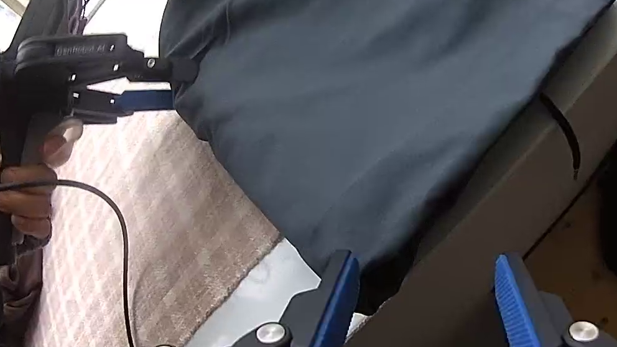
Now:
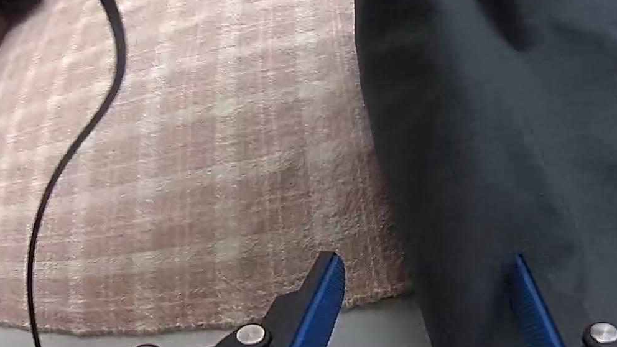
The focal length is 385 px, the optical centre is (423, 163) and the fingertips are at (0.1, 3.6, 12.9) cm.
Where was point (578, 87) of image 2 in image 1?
[325, 16]
